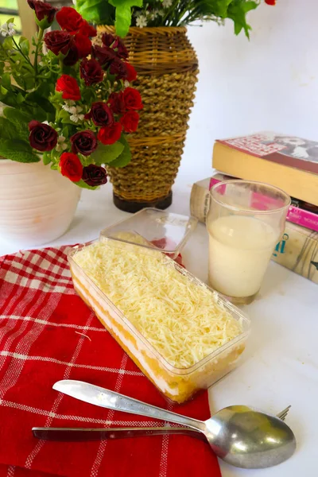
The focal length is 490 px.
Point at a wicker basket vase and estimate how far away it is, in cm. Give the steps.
Pixel: (157, 115)
Opposite edges: (145, 206), (166, 28)
Span in pixels = √((166 − 145)² + (206 − 28)²) = 179 px
Actual span ≈ 19.8 cm
Depth = focal length × actual span ÷ span in pixels = 490 × 19.8 ÷ 179 = 54.2 cm
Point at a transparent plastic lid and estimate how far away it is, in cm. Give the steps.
Pixel: (153, 230)
Opposite edges: (102, 230), (192, 230)
Span in pixels = 192 − 102 = 90 px
Actual span ≈ 9.9 cm
Depth = focal length × actual span ÷ span in pixels = 490 × 9.9 ÷ 90 = 53.9 cm
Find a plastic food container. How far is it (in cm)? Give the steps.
Pixel: (145, 348)
Opposite edges: (68, 259), (219, 378)
Span in pixels = √((219 − 68)² + (378 − 259)²) = 192 px
Actual span ≈ 15.0 cm
Depth = focal length × actual span ÷ span in pixels = 490 × 15.0 ÷ 192 = 38.3 cm
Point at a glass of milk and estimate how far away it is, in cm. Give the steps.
Pixel: (243, 235)
Opposite edges: (232, 300), (253, 183)
Span in pixels = √((253 − 232)² + (300 − 183)²) = 119 px
Actual span ≈ 11.0 cm
Depth = focal length × actual span ÷ span in pixels = 490 × 11.0 ÷ 119 = 45.3 cm
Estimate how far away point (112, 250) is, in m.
0.475
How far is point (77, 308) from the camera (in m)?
0.459
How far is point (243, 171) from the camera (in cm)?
54.8
